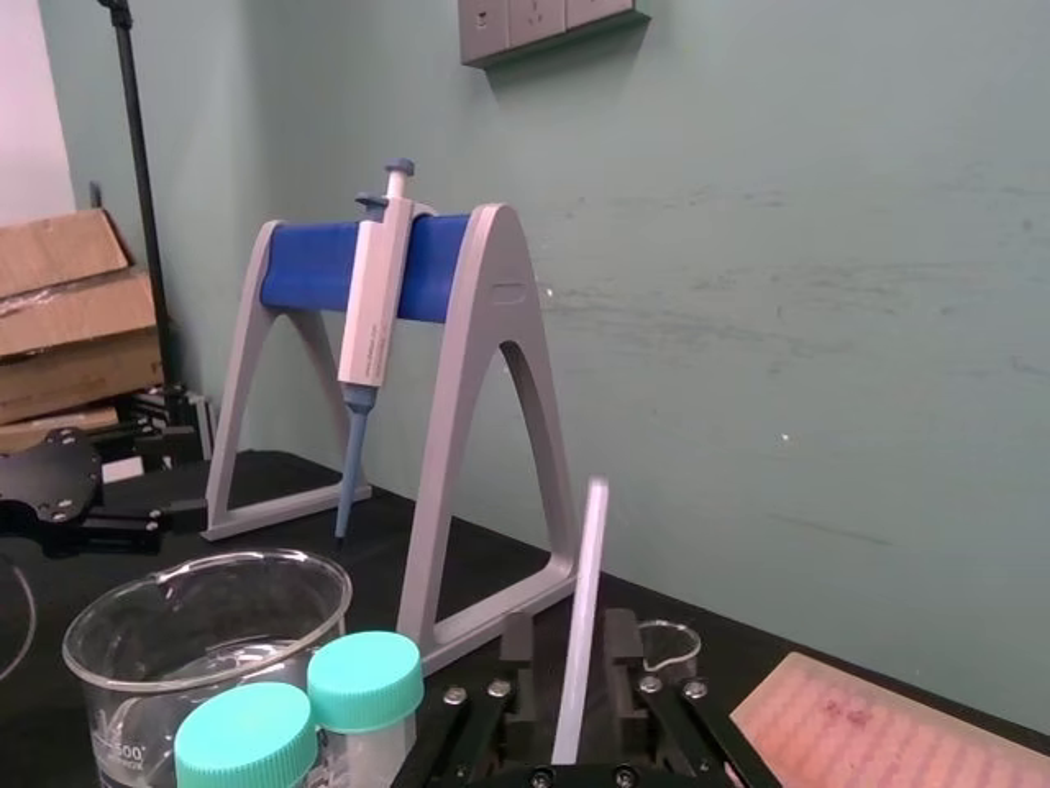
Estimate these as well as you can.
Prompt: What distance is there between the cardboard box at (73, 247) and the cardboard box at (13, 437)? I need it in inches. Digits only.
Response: 18.2

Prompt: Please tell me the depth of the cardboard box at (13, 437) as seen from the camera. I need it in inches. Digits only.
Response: 56.7

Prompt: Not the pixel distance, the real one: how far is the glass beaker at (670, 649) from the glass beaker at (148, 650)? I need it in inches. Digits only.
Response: 9.8

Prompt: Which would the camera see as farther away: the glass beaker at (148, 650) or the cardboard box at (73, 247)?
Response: cardboard box

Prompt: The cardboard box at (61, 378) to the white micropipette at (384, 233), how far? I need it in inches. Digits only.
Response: 60.6

